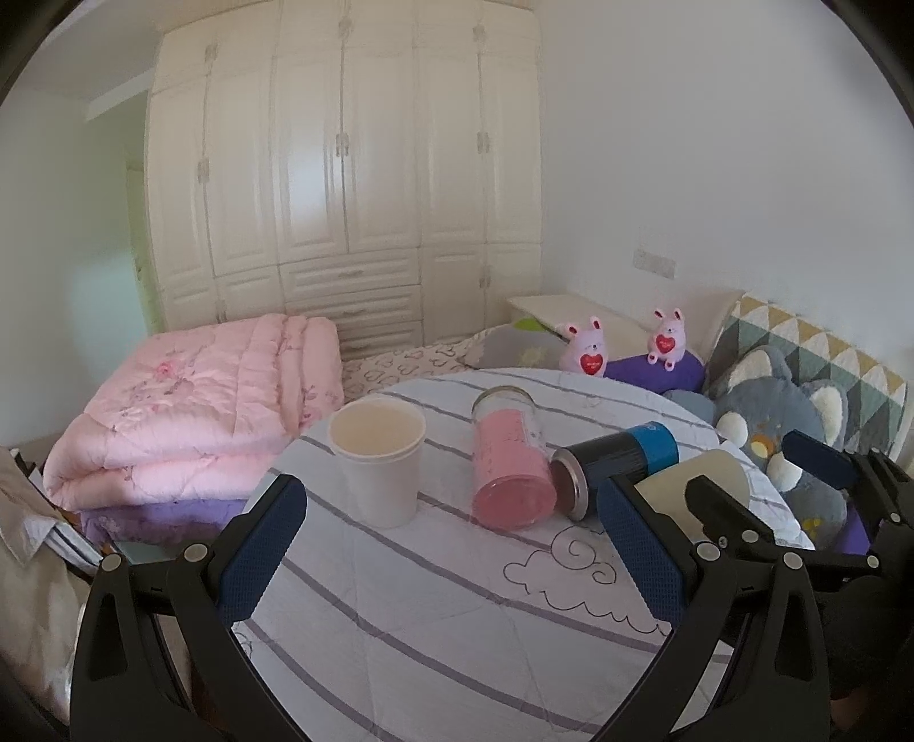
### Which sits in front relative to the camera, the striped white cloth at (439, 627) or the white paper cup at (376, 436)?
Between the striped white cloth at (439, 627) and the white paper cup at (376, 436), the one closer to the camera is the striped white cloth.

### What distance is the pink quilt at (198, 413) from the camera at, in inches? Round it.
Measured from the camera, the pink quilt at (198, 413) is 27 in away.

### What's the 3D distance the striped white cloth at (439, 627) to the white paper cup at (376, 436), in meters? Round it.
The distance from the striped white cloth at (439, 627) to the white paper cup at (376, 436) is 0.14 m.

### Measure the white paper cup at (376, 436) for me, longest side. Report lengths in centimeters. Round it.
The span of the white paper cup at (376, 436) along its longest direction is 10 cm.

